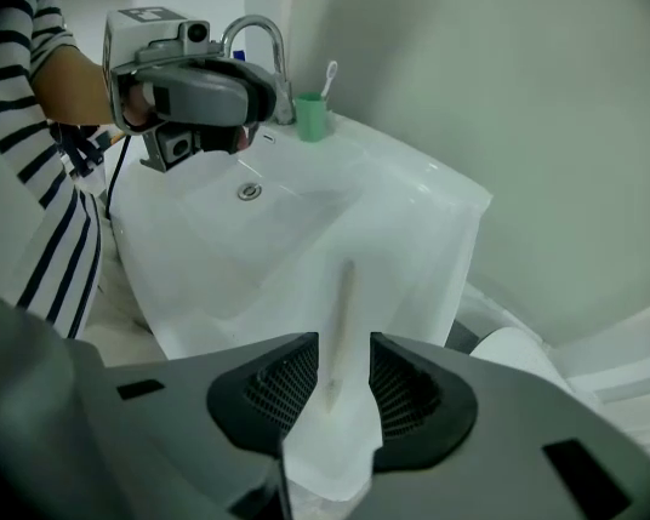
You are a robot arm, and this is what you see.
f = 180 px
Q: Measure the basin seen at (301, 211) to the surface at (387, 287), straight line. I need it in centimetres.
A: 28.8 cm.
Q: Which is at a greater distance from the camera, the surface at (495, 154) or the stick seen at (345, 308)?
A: The surface at (495, 154).
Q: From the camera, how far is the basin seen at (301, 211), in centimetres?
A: 43.1 cm.
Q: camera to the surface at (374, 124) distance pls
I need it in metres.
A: 0.428 m.
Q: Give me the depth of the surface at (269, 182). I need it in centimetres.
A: 48.3 cm.
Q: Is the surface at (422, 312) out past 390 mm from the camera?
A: No.
